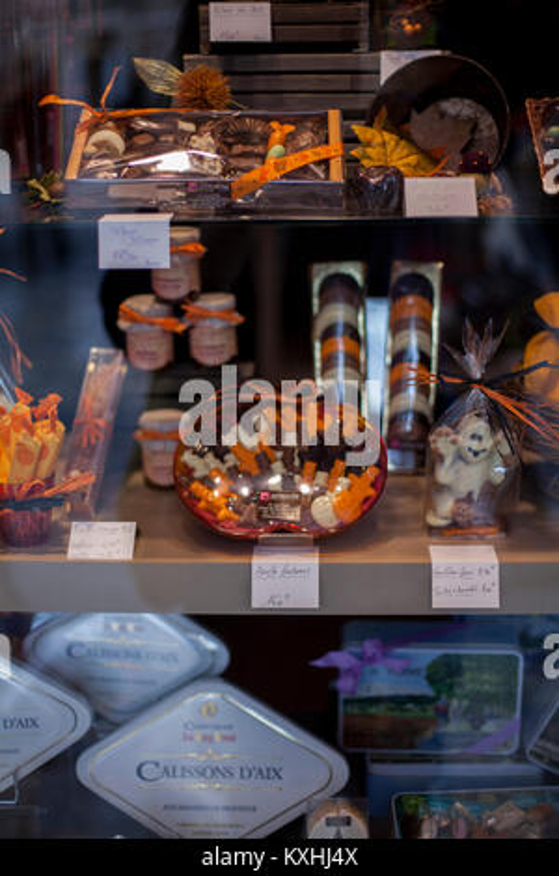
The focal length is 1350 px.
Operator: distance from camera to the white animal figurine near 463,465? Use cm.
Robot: 119.6 cm or so.
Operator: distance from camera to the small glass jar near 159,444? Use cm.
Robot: 130.3 cm or so.
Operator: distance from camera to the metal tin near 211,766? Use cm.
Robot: 130.9 cm or so.
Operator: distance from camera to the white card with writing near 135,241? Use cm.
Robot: 113.1 cm or so.
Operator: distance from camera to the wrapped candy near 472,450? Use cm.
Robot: 119.0 cm or so.
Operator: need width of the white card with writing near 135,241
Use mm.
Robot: 60 mm
